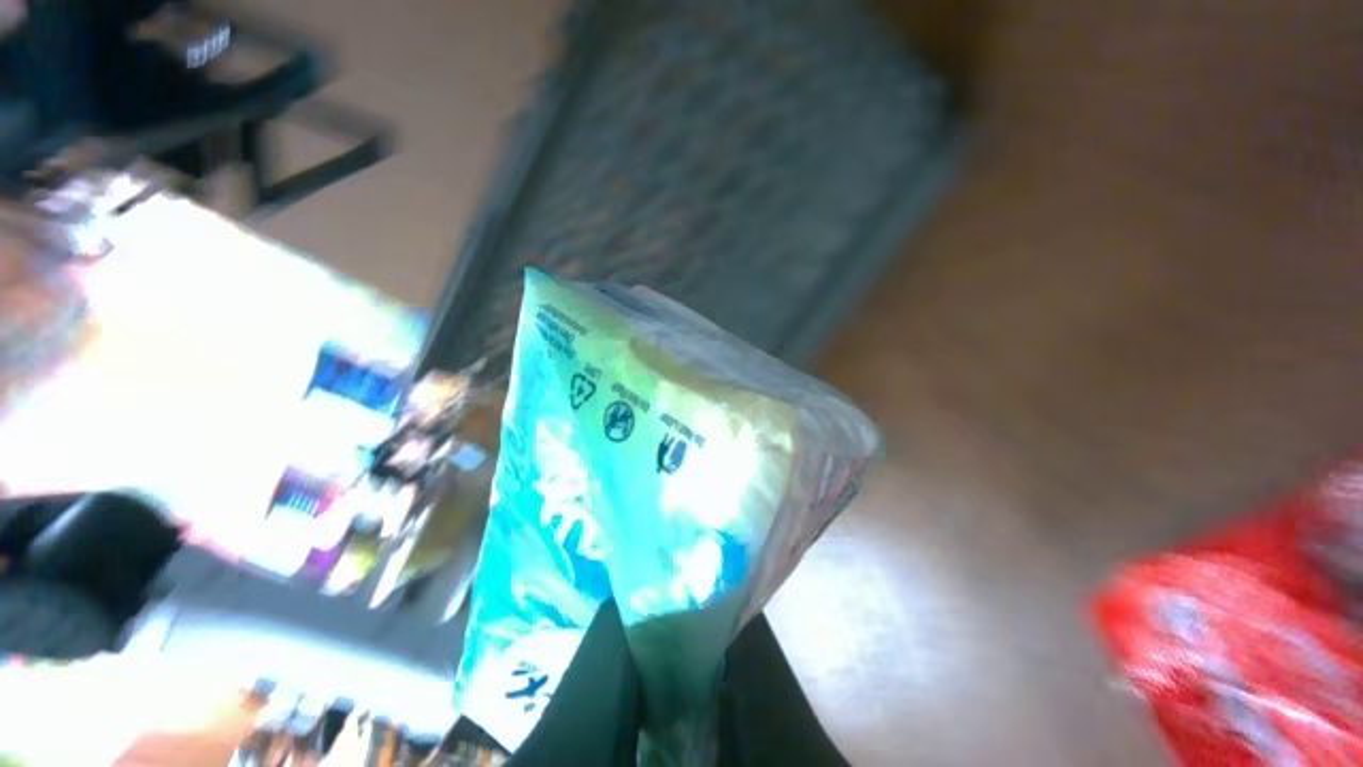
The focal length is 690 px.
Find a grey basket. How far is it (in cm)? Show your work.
Location: (727, 167)
Edge pixels: (495, 186), (948, 176)
Apparent size = sqrt((948 - 495)^2 + (186 - 176)^2) = 453 px
Real size: about 32.1 cm
Depth = focal length * real size / apparent size = 690 * 32.1 / 453 = 48.9 cm
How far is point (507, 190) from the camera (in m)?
0.428
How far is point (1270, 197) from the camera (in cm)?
29.6
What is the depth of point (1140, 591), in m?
0.258
